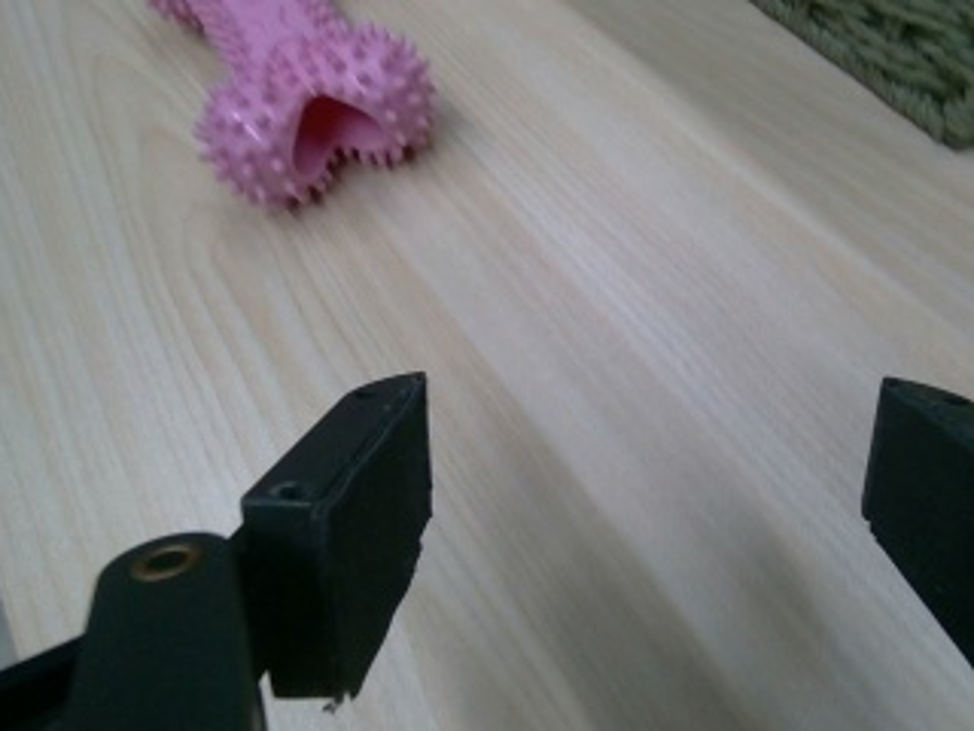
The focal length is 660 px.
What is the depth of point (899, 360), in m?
0.145
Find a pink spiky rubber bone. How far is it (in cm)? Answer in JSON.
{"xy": [321, 98], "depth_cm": 16.5}
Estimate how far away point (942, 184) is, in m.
0.166
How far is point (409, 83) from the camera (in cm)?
16.1
